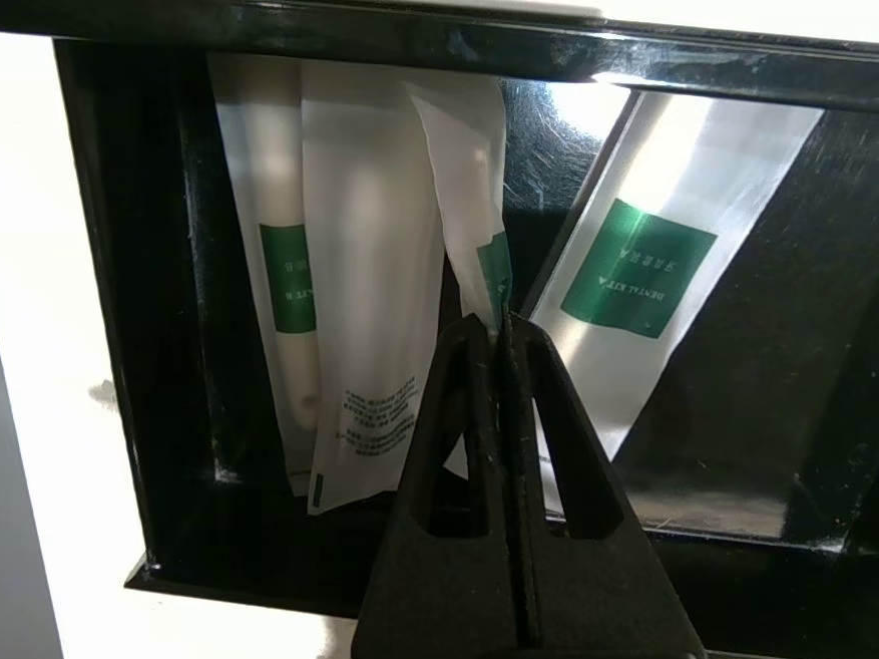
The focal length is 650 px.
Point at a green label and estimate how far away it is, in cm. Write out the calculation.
Position in the image: (644, 257)
Edges: (608, 326), (664, 220)
Span in the image = √((664 − 608)² + (326 − 220)²) = 120 px
True span ≈ 2.8 cm
Distance from the camera = focal length × true span ÷ span in the image = 650 × 2.8 ÷ 120 = 15.2 cm
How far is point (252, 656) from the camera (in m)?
0.248
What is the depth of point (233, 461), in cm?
19.9
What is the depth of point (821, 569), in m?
0.190
